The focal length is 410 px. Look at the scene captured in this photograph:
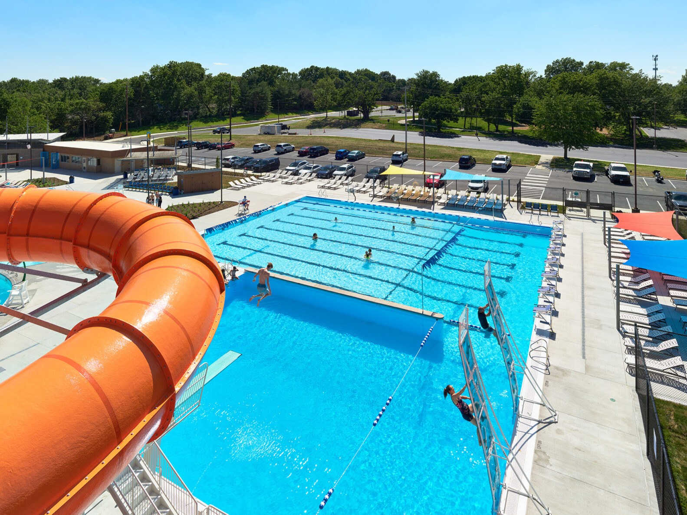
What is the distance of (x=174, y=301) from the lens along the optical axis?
3928mm

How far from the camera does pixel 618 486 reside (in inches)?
309

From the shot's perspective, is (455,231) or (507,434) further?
(455,231)

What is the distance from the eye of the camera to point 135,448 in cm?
310

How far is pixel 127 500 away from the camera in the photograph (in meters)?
6.06

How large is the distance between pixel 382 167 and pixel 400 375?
30.1 meters

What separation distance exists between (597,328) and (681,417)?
419 centimetres

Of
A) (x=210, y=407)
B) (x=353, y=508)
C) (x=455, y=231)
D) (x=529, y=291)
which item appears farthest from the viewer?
(x=455, y=231)

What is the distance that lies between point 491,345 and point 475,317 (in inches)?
61.2

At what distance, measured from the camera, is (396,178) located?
38656 mm

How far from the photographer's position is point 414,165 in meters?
43.9

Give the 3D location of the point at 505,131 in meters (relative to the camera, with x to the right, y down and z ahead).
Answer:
(27.42, -21.32, 69.19)

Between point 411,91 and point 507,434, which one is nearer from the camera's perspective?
point 507,434

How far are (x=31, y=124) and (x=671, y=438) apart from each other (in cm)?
7769

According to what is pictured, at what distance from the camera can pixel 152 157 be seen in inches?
1527

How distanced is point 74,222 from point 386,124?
2881 inches

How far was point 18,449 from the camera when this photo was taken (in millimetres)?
2441

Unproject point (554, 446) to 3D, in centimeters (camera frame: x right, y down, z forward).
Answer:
(458, 409, 884)

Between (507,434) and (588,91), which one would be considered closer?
(507,434)

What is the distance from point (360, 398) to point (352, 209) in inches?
740

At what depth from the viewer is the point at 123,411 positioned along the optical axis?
9.91 feet

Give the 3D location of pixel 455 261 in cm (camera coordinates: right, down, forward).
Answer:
(543, 21, 1973)

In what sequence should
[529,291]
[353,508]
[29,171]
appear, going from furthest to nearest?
[29,171] → [529,291] → [353,508]
